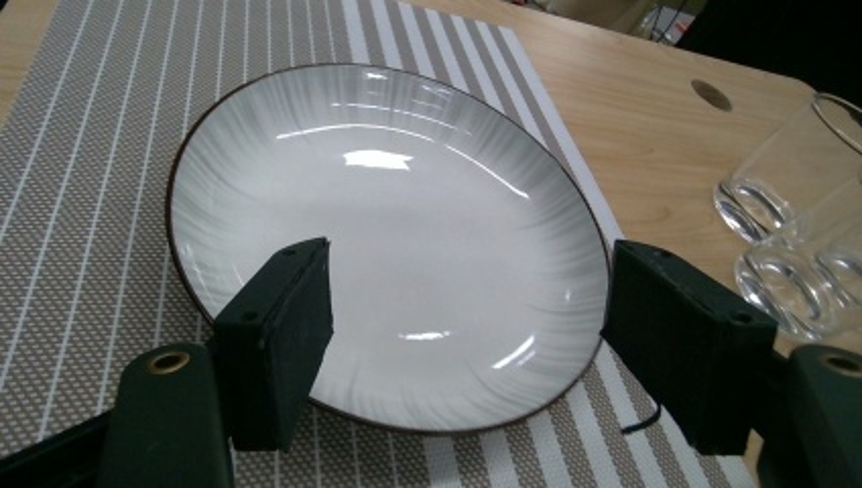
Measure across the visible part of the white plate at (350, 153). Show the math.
True size ~ 17.3 cm
Edge pixels: (217, 106), (570, 384)
Apparent size = sqrt((570 - 217)**2 + (384 - 106)**2) = 449 px
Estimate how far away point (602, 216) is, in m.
0.270
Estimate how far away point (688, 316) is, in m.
0.074
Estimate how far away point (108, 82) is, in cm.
20.6
